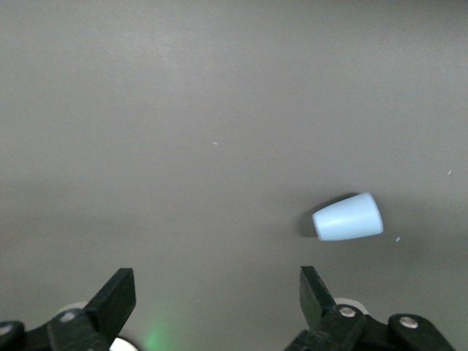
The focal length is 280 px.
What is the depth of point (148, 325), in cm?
64.5
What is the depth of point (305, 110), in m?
0.518
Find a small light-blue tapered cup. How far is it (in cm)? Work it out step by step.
Location: (352, 219)
Edge pixels: (316, 231), (378, 211)
Apparent span = √((378 - 316)² + (231 - 211)²) = 65 px
Actual span ≈ 11.0 cm
Depth = focal length × actual span / apparent span = 280 × 11.0 / 65 = 47.4 cm
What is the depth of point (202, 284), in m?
0.613
